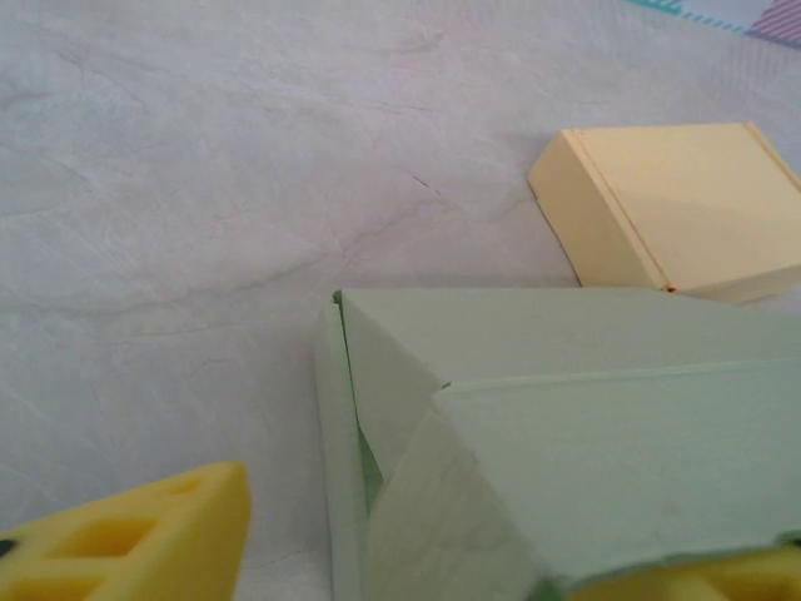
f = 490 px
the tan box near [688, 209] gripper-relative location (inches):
6.0 to the right; 0.2 up; 7.0 forward
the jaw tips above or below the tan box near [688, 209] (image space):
below
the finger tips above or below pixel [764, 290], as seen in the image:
below
